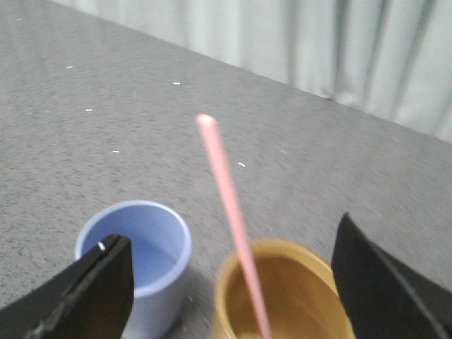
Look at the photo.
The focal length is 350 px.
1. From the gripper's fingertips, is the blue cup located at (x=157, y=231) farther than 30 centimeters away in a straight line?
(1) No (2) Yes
1
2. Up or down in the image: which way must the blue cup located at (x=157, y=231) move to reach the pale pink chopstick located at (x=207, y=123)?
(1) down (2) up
2
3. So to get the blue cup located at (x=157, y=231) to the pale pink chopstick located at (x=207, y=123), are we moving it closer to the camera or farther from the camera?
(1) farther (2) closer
2
